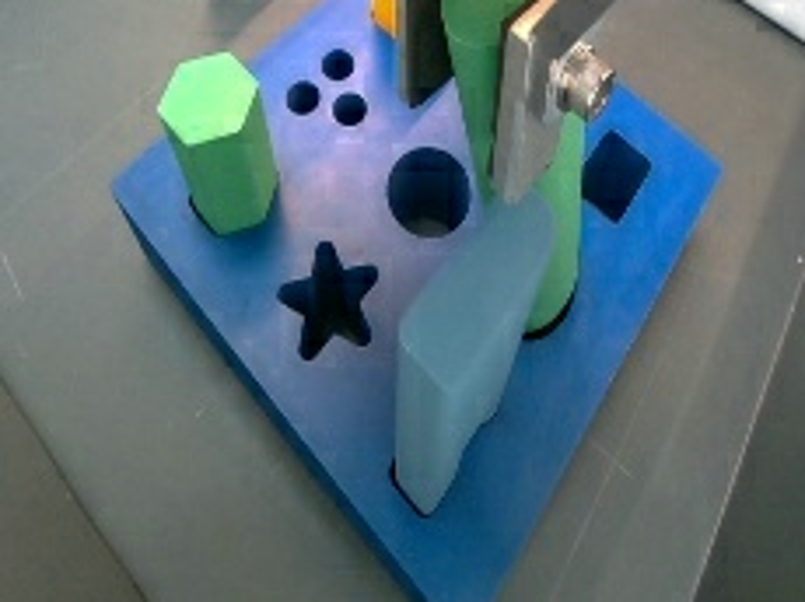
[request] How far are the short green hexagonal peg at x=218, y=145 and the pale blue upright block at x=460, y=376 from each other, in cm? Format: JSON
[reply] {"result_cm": 13.4}
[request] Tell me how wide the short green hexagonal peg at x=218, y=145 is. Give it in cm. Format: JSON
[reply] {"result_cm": 3.8}
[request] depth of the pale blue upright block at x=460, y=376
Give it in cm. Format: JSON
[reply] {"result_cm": 15.0}
